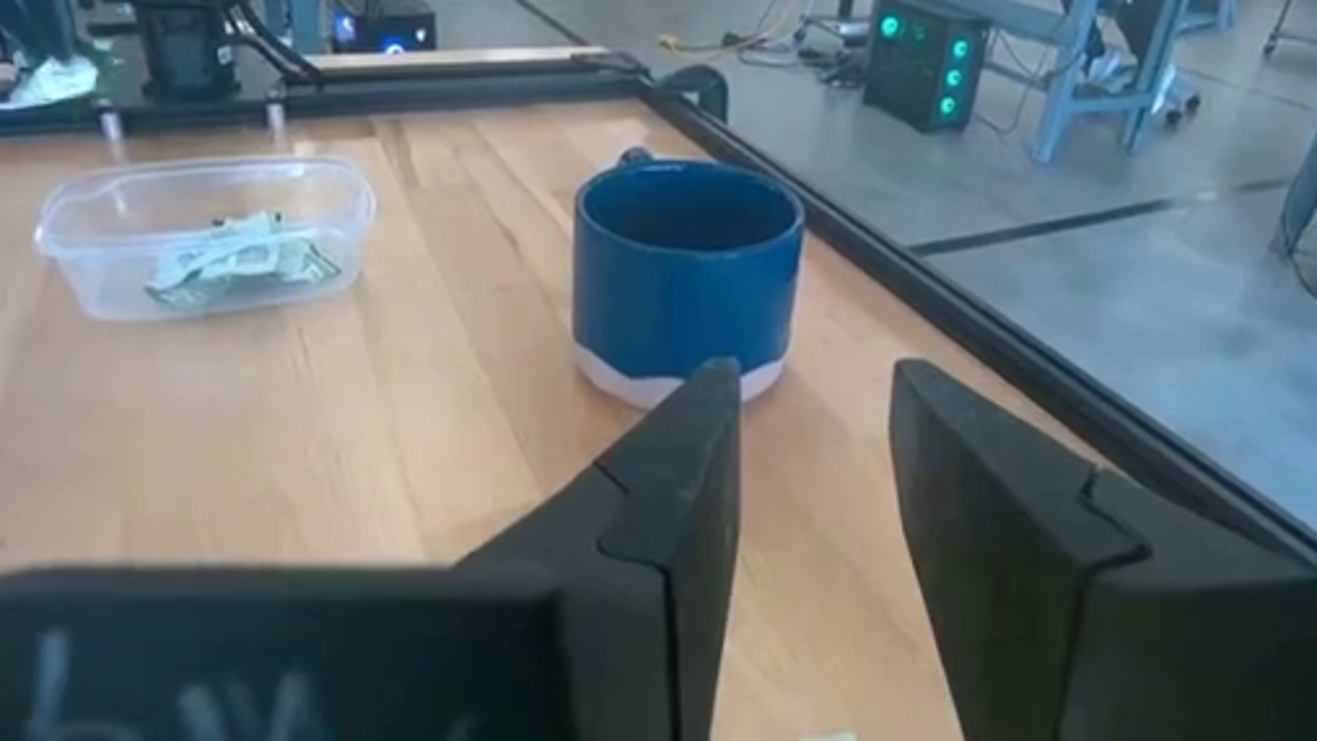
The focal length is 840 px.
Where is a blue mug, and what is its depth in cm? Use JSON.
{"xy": [688, 224], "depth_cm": 41.3}
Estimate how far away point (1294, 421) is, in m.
1.82
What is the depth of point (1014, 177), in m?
3.01
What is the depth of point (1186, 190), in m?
3.04
